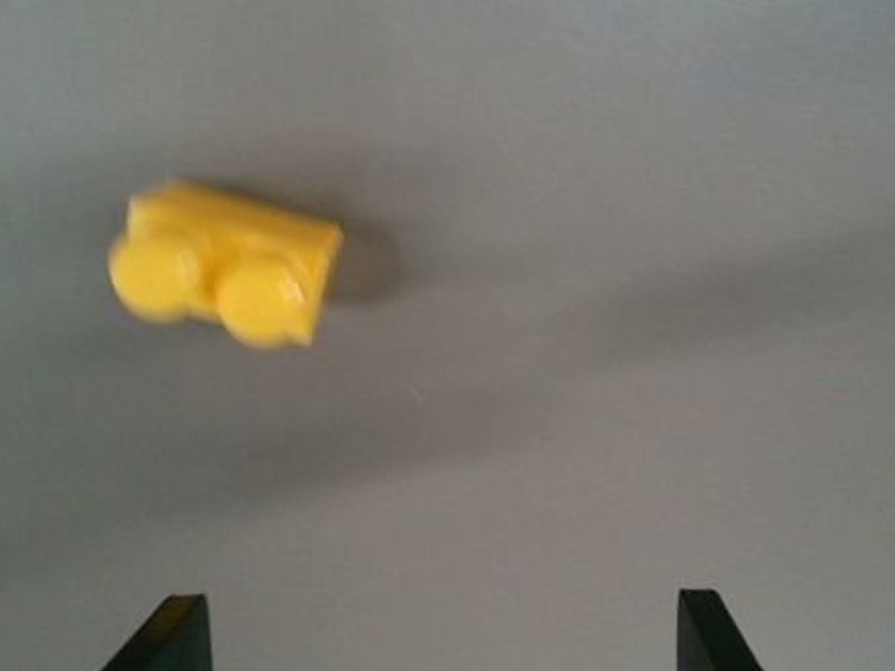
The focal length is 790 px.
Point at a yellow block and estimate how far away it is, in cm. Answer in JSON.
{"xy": [208, 253], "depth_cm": 24.8}
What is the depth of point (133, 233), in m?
0.246
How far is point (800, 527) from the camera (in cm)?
34.6
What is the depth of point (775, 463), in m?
0.335
